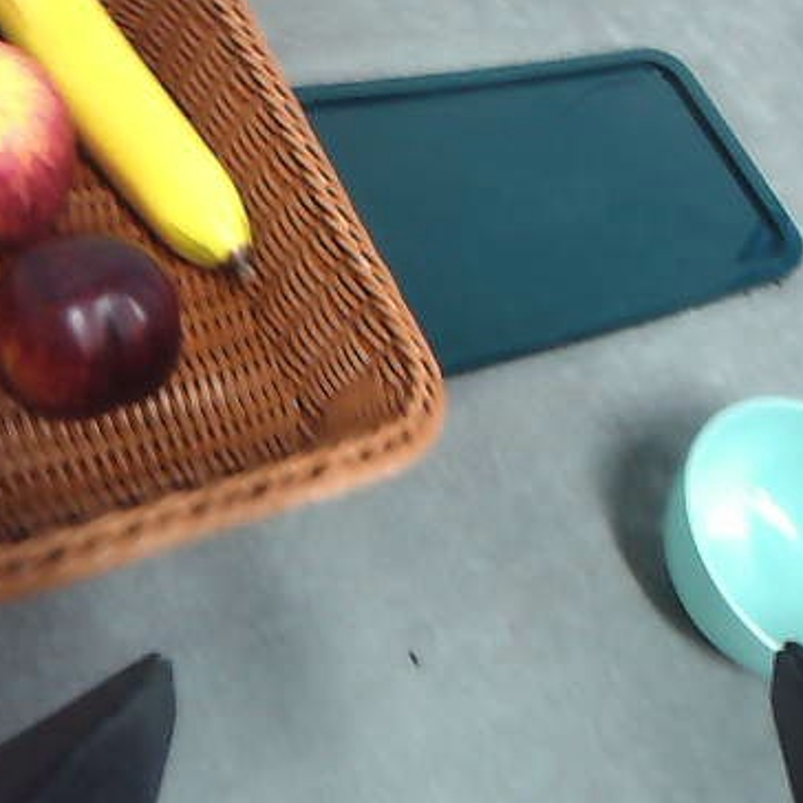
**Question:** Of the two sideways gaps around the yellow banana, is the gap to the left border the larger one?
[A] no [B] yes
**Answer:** A

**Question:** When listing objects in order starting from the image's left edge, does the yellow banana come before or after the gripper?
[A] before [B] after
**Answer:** A

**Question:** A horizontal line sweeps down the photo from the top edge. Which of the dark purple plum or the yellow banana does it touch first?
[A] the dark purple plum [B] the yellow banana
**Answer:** B

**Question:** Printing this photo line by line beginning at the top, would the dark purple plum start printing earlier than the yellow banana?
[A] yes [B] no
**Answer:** B

